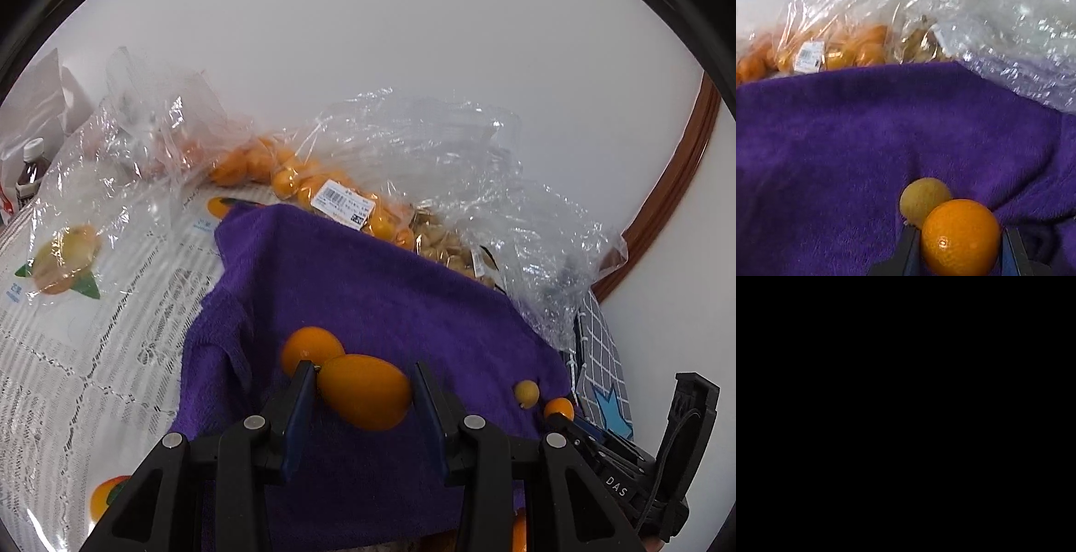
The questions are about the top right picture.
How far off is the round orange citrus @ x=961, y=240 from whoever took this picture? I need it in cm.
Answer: ~10.5 cm
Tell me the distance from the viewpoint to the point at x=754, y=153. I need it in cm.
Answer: ~26.5 cm
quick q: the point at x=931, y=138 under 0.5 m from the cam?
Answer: yes
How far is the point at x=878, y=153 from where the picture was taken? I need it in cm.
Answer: ~21.9 cm
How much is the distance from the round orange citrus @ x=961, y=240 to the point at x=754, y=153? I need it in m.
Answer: ~0.227 m
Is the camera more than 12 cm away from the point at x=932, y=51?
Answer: yes
